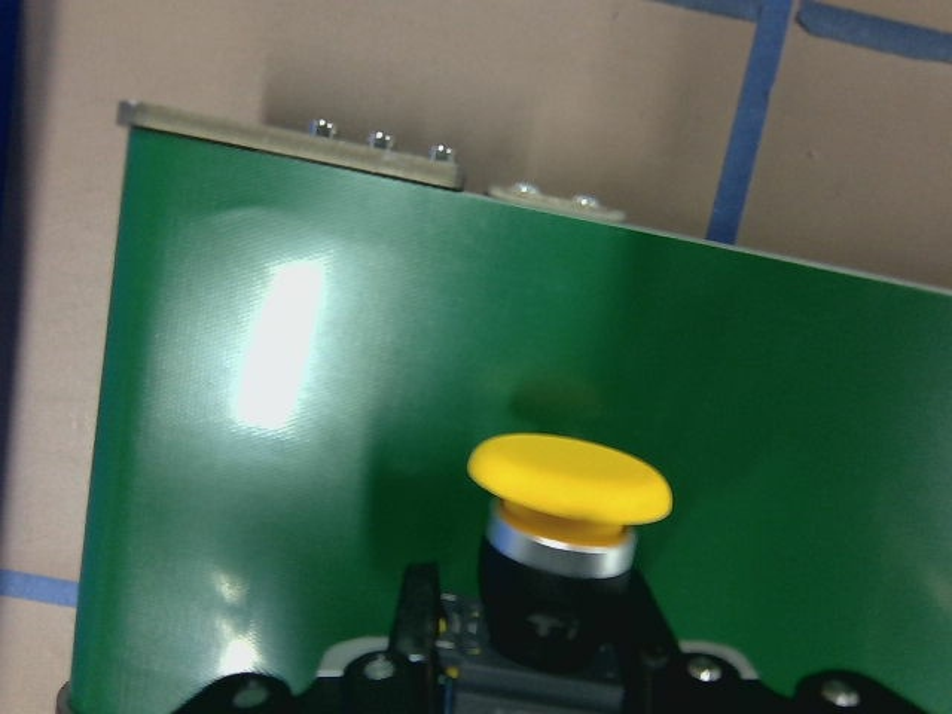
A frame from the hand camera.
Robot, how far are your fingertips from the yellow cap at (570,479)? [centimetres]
around 4.1 cm
